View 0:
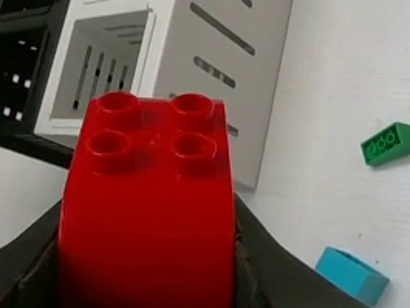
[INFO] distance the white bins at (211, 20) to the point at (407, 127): 0.144 m
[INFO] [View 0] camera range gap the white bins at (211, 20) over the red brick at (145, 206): 0.292 m
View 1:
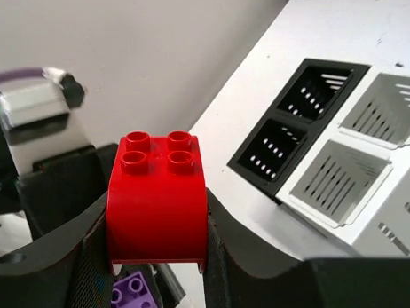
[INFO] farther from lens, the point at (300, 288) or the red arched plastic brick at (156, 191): the red arched plastic brick at (156, 191)
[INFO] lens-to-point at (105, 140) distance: 0.877 m
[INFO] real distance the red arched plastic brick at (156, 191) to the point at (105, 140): 0.805 m
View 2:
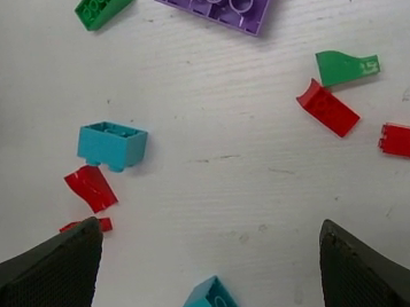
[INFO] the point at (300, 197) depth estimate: 0.281 m
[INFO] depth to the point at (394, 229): 0.269 m
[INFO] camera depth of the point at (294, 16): 0.264 m
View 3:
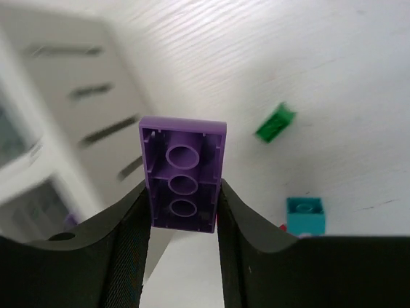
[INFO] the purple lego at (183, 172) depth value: 0.120 m
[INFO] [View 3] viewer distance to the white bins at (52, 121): 0.161 m
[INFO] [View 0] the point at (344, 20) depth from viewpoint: 0.450 m
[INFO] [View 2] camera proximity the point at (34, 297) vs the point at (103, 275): the point at (34, 297)
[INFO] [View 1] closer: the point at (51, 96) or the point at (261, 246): the point at (261, 246)
